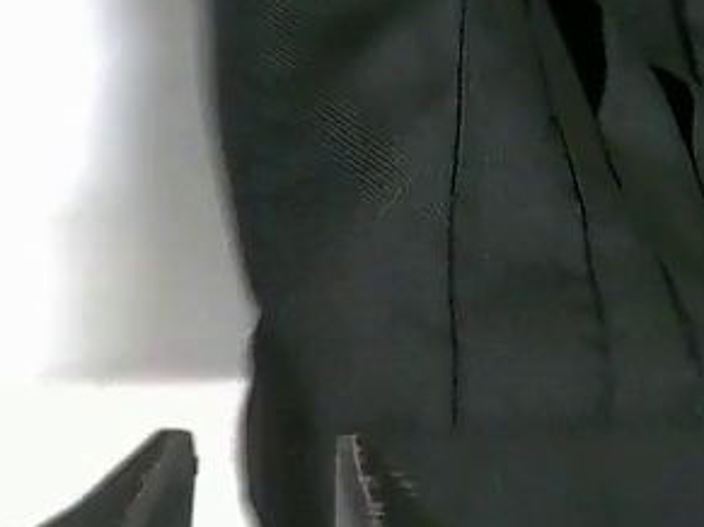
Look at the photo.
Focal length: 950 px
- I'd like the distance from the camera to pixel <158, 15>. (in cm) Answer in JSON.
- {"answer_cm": 27.4}
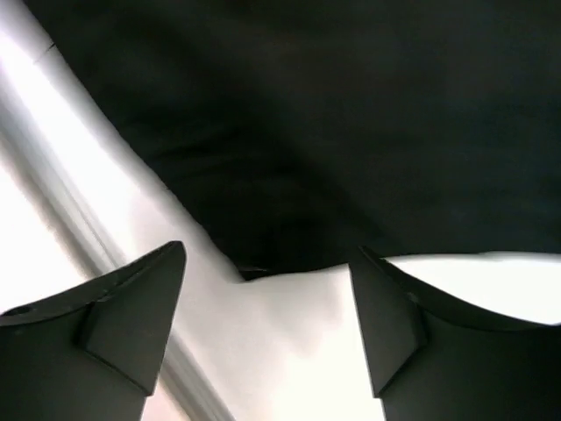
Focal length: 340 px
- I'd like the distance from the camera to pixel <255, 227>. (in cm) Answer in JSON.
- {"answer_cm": 21.7}
